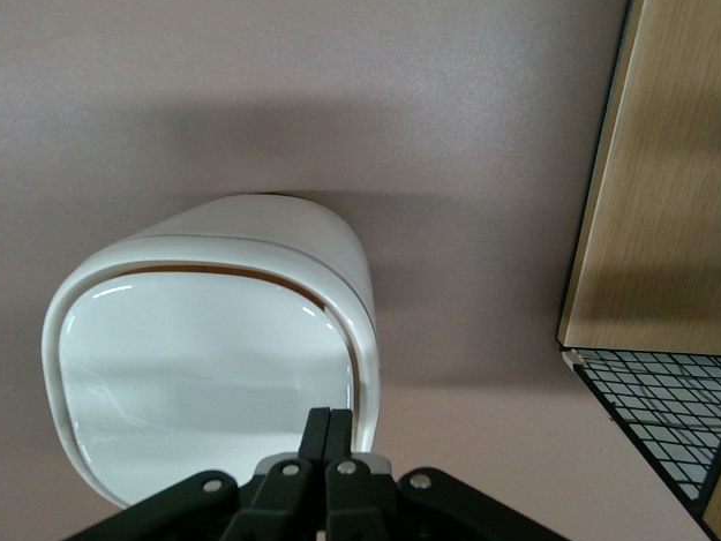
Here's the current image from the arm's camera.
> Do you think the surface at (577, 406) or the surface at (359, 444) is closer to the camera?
the surface at (359, 444)
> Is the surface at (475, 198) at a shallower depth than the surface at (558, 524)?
yep
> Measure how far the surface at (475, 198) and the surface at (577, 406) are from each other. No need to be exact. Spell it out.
eighteen centimetres
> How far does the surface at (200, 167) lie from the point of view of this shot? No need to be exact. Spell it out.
twenty-eight centimetres
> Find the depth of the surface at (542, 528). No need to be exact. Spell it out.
nine centimetres
